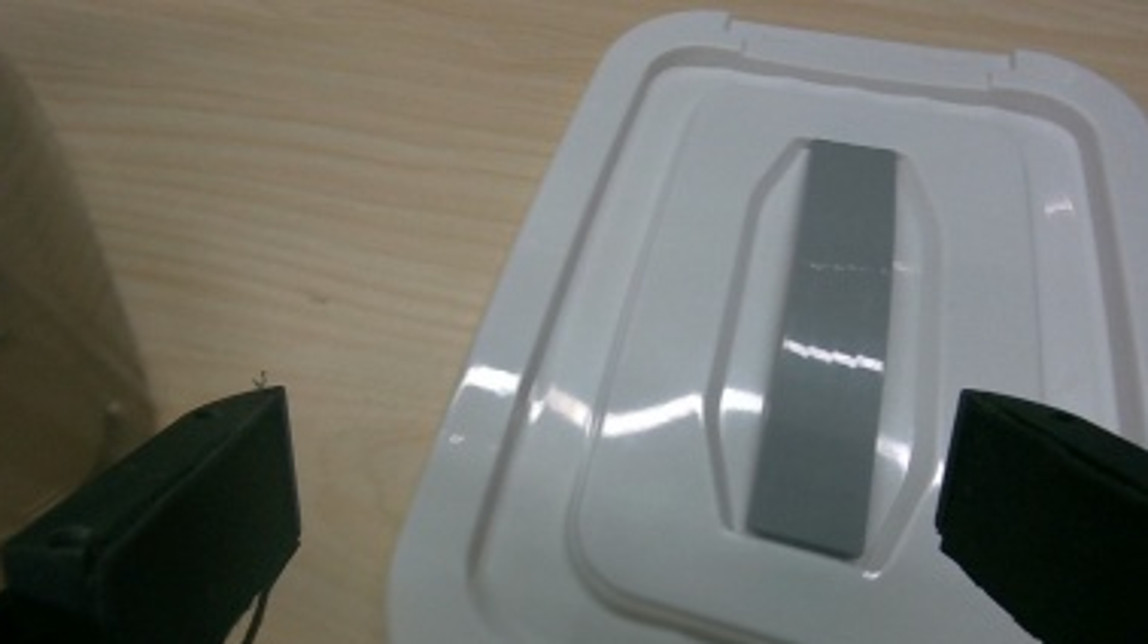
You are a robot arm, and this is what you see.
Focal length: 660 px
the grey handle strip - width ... 1.0 inches.
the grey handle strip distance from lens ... 5.7 inches.
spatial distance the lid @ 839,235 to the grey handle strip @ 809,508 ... 3.2 inches.
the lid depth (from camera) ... 7.2 inches.
